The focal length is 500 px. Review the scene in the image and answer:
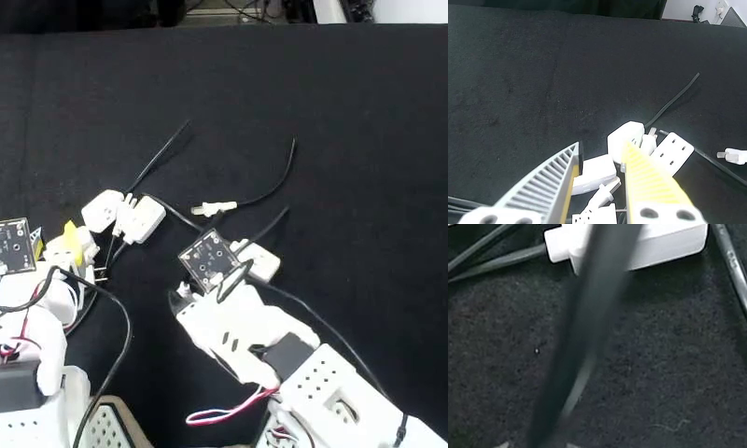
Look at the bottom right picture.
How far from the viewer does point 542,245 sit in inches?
7.52

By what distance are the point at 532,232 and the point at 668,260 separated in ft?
0.174

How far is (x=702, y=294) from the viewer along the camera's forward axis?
0.186 m

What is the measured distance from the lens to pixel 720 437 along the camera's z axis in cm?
16.3

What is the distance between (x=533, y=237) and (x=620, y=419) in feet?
0.261

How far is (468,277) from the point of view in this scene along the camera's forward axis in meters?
0.190

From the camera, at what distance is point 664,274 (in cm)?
18.9

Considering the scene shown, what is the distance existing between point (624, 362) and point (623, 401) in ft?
0.046

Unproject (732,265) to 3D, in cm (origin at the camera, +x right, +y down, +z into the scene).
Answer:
(4.8, -2.5, 18.5)

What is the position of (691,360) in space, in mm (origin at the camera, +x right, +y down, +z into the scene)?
(32, 8, 175)

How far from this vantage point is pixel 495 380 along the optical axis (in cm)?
17.2

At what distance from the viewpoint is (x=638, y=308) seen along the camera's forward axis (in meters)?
0.184

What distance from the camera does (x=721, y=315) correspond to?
182 mm

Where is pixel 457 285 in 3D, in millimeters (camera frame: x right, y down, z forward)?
(-53, -19, 189)

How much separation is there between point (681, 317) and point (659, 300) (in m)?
0.010

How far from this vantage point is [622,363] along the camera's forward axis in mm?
174

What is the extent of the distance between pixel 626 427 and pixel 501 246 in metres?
0.085

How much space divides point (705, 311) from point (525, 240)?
73mm
